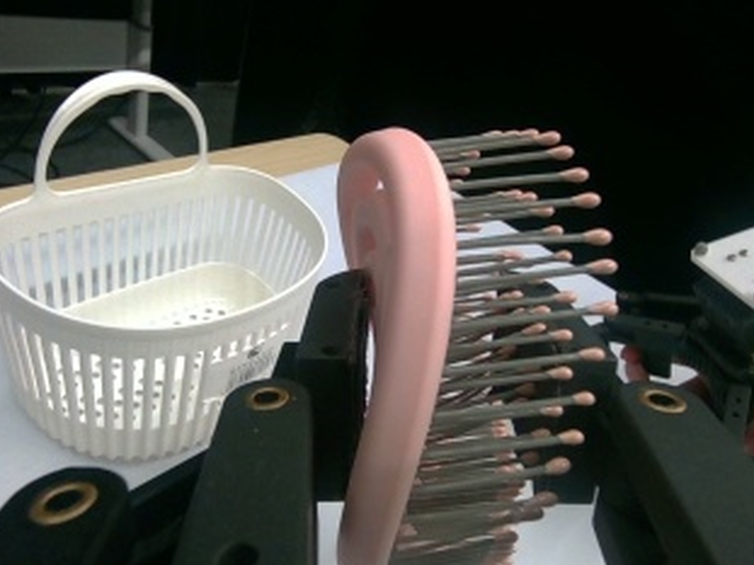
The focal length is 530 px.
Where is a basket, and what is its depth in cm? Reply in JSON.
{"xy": [151, 275], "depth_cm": 32.0}
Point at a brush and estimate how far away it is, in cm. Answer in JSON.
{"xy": [437, 343], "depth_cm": 6.4}
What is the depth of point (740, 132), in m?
1.09
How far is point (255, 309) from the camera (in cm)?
22.9
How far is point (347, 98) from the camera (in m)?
1.59
